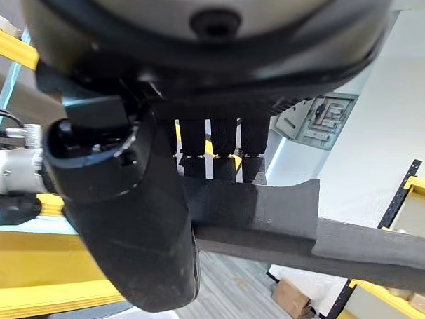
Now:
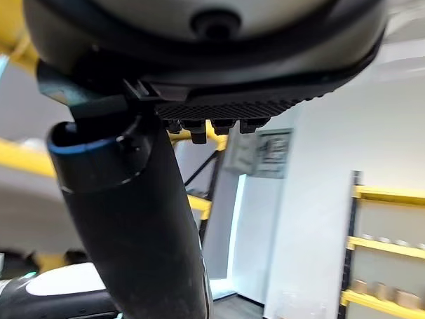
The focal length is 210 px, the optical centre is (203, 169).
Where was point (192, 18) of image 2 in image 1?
on the gripper
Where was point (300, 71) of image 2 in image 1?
on the gripper
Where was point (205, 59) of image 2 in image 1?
on the gripper
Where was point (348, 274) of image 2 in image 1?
hidden
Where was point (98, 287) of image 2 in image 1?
hidden
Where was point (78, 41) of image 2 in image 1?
on the gripper
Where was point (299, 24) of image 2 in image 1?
on the gripper
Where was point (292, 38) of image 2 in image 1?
on the gripper
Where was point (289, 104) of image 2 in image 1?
on the gripper
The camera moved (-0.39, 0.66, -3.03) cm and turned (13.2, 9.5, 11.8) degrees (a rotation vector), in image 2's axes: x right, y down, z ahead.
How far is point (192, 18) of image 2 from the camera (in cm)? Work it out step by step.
Same point in image 1: it moves with the camera, so can't triangulate
Estimated depth ≈ 4.2 cm
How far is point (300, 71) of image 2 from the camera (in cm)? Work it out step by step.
Same point in image 1: it moves with the camera, so can't triangulate
Estimated depth ≈ 4.9 cm
